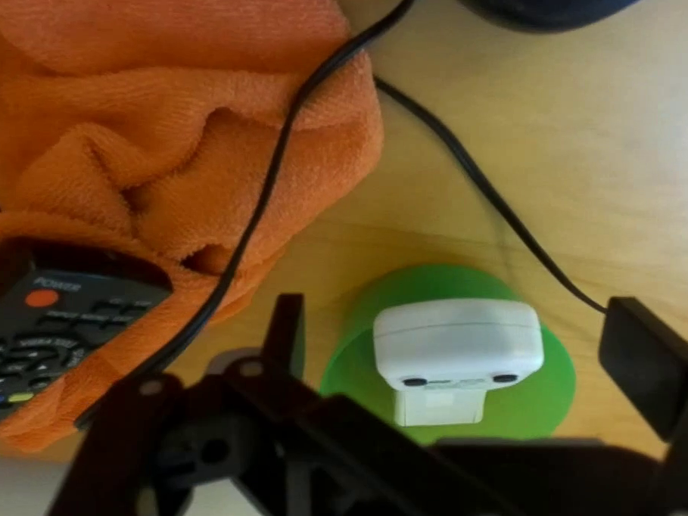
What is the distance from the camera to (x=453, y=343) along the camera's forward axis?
19.4cm

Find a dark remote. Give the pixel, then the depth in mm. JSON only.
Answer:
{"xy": [1, 367], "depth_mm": 175}

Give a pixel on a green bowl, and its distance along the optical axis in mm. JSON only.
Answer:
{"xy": [544, 405], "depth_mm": 271}

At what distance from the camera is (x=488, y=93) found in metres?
0.224

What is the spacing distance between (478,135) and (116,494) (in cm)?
19.7

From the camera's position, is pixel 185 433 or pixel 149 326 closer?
pixel 185 433

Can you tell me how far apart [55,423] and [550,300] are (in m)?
0.243

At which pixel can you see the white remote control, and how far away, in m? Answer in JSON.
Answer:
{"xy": [461, 337], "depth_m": 0.195}

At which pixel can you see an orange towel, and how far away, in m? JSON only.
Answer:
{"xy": [160, 132], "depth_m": 0.190}

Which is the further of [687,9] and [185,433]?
[687,9]

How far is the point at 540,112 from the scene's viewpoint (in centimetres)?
22.8

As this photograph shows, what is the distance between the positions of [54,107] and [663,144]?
0.239 meters

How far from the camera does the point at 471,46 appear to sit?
0.213m

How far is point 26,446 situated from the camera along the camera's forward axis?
0.257m

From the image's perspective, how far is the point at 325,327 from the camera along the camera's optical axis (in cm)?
29.8

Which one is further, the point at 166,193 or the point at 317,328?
the point at 317,328

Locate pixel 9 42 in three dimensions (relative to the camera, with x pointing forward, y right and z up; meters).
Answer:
(0.186, -0.112, 0.072)

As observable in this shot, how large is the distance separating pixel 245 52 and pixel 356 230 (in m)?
0.098

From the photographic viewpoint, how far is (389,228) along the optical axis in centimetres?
26.1

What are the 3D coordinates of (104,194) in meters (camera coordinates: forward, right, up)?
(0.186, -0.080, 0.021)

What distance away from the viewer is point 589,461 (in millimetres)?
91
